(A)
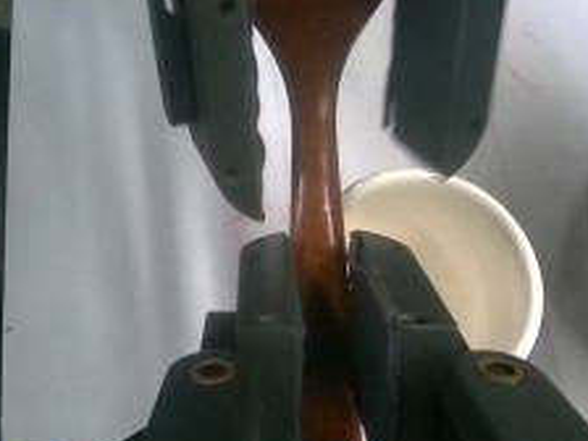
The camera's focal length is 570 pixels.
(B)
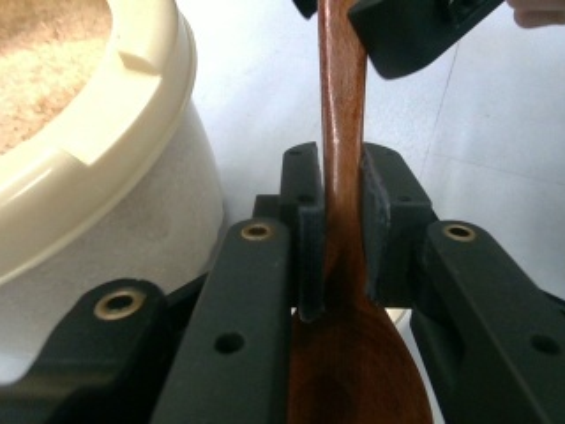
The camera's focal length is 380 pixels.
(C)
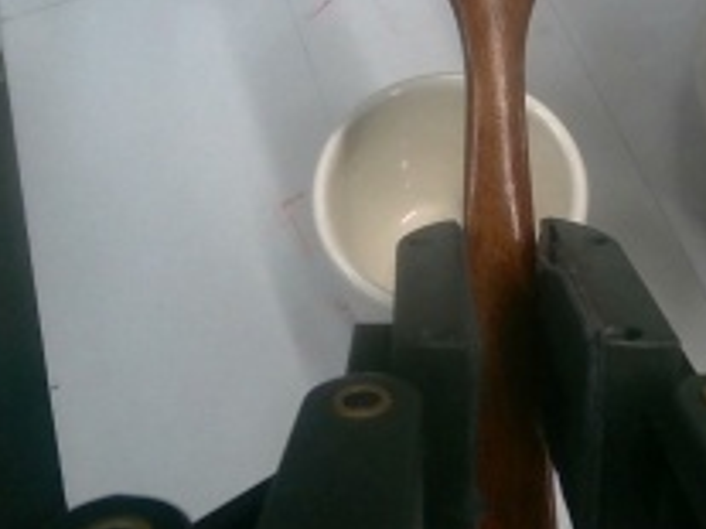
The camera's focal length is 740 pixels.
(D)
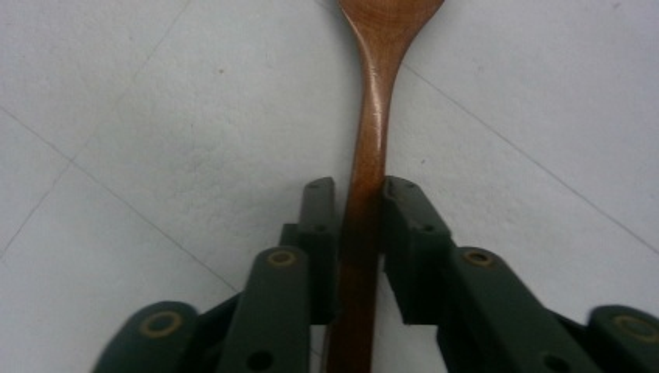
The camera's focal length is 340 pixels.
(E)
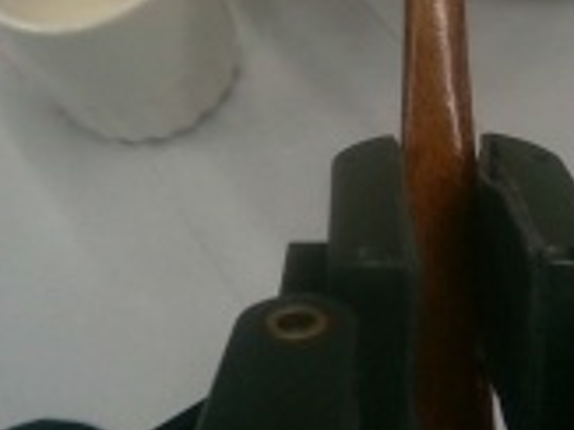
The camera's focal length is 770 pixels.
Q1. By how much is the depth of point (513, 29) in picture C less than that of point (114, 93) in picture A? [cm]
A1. 12.2

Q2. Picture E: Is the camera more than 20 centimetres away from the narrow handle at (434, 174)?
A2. no

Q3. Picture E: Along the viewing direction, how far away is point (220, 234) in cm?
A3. 24.1

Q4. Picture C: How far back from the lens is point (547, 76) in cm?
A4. 25.6

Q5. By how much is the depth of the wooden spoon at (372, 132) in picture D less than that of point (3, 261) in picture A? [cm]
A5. 11.0

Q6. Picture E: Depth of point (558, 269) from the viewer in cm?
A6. 7.3

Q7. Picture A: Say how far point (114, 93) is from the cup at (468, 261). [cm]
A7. 15.3

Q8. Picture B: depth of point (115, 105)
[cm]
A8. 13.2

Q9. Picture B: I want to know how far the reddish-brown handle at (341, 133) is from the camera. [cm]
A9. 9.8

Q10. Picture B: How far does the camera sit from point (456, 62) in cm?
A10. 33.4

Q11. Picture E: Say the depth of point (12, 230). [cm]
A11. 25.4

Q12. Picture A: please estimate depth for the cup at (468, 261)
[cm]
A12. 16.8

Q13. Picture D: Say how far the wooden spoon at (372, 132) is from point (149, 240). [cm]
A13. 8.2

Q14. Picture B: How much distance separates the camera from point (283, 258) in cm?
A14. 7.3

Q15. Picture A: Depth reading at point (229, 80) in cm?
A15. 10.7

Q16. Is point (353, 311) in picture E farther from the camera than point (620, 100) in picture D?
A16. no

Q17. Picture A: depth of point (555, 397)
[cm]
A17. 6.7

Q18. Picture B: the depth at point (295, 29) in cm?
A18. 39.0

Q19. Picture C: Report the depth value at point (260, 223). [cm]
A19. 25.1

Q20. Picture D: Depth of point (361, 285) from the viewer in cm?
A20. 9.1

